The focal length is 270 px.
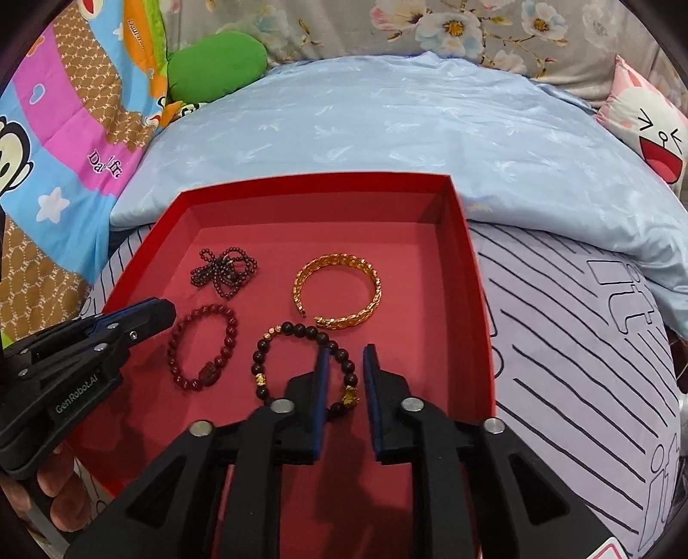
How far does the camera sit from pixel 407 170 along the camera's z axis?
0.204 m

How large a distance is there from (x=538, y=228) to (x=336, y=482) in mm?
236

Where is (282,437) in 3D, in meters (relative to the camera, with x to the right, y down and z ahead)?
(-0.018, 0.042, 0.067)

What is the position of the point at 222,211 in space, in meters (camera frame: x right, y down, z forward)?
(-0.112, -0.072, 0.218)

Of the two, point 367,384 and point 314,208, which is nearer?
point 367,384

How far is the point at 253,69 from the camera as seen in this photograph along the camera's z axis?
58.1 centimetres

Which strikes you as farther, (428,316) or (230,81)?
(230,81)

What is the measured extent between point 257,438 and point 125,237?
0.371 meters

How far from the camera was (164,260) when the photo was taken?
0.195 metres

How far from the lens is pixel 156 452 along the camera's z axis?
117 mm

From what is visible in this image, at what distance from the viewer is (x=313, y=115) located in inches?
12.06

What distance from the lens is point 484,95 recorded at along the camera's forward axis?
0.373 m

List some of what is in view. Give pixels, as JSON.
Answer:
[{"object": "striped sheet", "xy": [580, 344]}]

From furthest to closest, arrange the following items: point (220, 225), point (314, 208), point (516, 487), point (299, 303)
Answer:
point (220, 225) → point (314, 208) → point (299, 303) → point (516, 487)

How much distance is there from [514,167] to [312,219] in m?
0.200

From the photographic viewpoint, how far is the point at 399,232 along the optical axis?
0.201m

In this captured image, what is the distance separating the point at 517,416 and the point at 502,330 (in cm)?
5.5

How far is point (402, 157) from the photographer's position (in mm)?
217
